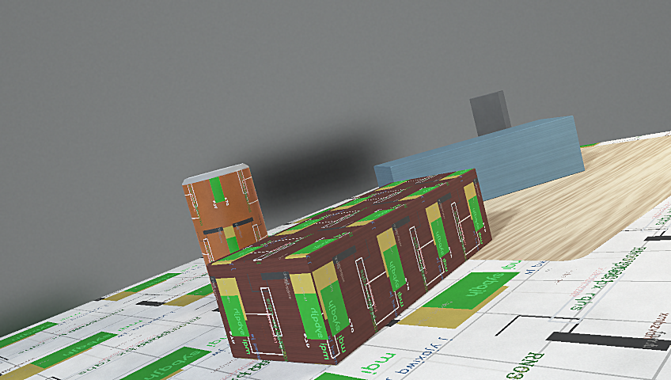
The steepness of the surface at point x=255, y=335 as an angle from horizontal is 90°.
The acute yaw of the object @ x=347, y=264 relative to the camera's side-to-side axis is 52°.
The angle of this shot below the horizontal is 6°.
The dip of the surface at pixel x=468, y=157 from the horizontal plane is 90°.
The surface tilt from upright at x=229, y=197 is 0°.
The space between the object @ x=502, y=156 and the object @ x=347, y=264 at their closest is 11 cm.
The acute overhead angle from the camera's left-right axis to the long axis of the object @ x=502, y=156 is 11°.
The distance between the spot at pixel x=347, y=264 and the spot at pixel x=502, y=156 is 41 cm.
